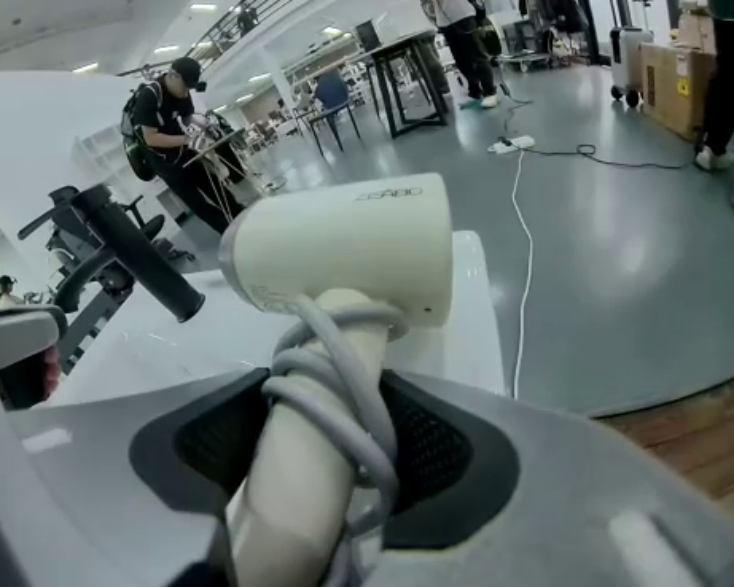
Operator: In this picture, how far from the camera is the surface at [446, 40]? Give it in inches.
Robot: Its depth is about 55.9 inches.
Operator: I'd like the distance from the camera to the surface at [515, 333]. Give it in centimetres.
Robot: The camera is 56.9 centimetres from the surface at [515, 333].
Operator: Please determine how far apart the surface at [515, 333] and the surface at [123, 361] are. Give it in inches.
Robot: ~30.7 inches
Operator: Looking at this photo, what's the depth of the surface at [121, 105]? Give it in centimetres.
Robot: About 169.4 centimetres from the camera.
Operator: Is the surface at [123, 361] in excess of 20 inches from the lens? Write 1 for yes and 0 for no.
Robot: 0
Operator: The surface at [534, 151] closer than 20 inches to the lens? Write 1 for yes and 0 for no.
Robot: 0
